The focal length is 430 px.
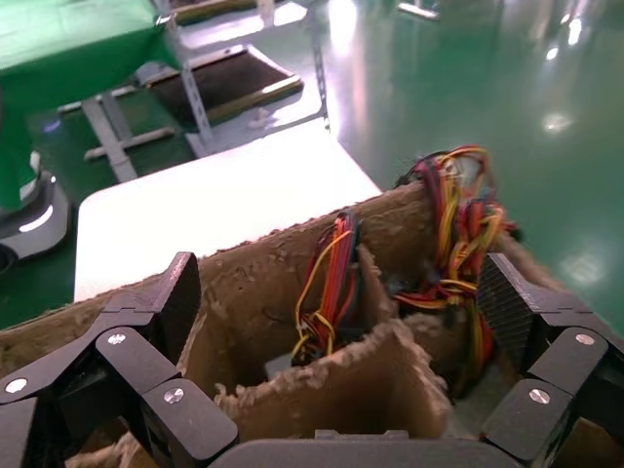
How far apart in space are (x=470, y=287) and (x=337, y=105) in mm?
2257

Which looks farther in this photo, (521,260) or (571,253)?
(571,253)

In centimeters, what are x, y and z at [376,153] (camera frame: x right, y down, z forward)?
(30.9, -38.3, 203.3)

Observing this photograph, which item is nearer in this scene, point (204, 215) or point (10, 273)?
point (204, 215)

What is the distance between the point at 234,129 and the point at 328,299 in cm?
140.2

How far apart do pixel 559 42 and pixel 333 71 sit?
1397 mm

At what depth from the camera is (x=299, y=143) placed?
1.008m

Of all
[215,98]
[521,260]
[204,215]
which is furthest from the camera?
[215,98]

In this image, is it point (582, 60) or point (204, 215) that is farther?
point (582, 60)

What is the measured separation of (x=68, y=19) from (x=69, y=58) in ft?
1.026

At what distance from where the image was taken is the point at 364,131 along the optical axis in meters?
2.195

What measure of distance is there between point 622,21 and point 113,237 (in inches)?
130.89

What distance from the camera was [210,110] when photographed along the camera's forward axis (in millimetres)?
1655

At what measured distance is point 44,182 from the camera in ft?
5.947

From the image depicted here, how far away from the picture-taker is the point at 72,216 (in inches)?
80.08

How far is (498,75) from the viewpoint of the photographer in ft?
7.927

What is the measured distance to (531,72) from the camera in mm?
2396

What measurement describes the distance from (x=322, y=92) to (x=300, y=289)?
1.360 meters

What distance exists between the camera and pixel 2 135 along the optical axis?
121.0 centimetres

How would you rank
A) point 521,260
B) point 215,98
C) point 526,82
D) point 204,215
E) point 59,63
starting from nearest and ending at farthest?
point 521,260
point 204,215
point 59,63
point 215,98
point 526,82

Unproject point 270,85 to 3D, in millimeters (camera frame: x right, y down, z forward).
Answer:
(-170, -610, 1750)

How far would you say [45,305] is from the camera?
5.379 ft

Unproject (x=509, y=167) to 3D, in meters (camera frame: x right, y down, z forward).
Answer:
(0.842, -0.285, 1.815)
